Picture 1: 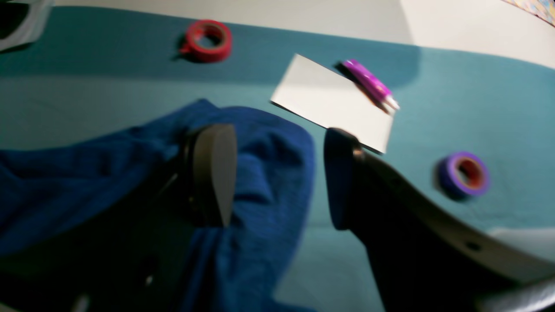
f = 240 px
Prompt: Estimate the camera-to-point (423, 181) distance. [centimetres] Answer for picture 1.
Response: 25 cm.

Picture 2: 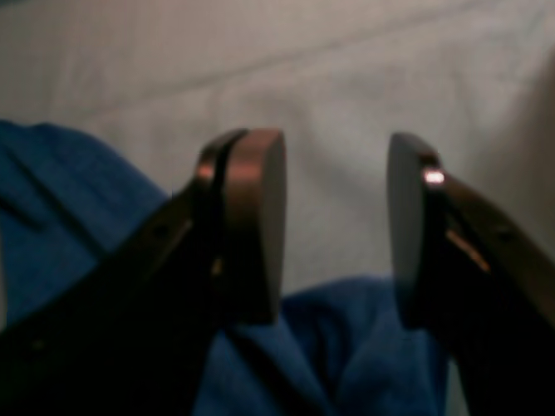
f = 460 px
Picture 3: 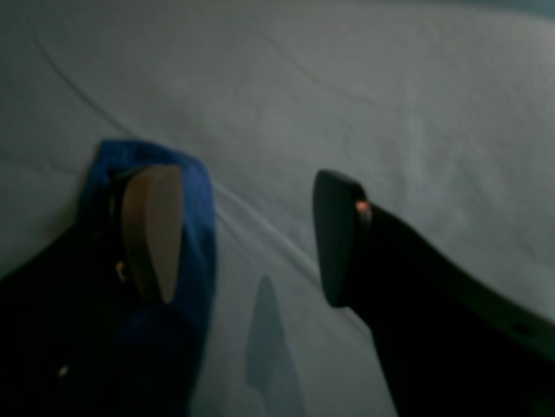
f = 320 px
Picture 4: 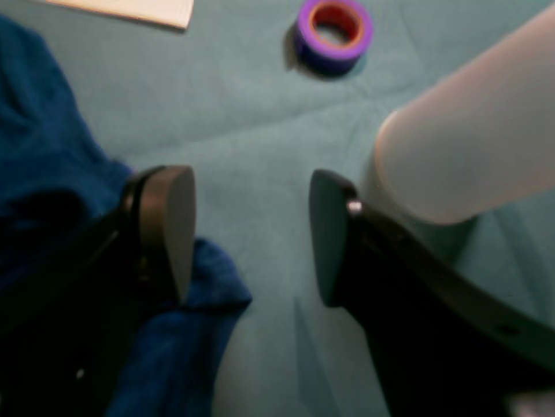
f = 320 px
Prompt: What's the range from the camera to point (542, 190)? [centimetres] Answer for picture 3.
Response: 18 cm.

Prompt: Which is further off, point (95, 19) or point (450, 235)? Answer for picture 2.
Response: Point (95, 19).

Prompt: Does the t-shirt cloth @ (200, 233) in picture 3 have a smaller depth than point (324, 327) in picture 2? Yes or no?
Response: Yes.

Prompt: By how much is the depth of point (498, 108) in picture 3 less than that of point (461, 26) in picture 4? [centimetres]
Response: 5 cm.

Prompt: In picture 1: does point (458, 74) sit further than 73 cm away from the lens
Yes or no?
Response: No.

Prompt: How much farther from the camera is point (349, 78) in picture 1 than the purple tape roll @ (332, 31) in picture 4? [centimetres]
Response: 7 cm.

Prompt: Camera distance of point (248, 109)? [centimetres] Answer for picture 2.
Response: 26 cm.

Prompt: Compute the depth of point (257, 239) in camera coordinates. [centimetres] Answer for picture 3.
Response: 17 cm.

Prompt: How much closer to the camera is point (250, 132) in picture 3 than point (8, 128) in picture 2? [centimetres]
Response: 12 cm.

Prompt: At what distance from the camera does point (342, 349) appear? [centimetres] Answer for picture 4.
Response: 17 cm.

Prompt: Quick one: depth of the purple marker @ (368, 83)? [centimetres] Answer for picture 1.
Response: 27 cm.

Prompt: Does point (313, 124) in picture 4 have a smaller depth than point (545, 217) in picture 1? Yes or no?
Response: Yes.

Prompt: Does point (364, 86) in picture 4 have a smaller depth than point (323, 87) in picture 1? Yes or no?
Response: Yes.

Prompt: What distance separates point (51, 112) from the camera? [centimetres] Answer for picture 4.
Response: 16 cm.

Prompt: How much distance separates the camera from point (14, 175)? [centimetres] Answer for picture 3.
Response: 17 cm.

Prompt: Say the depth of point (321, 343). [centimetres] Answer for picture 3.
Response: 15 cm.

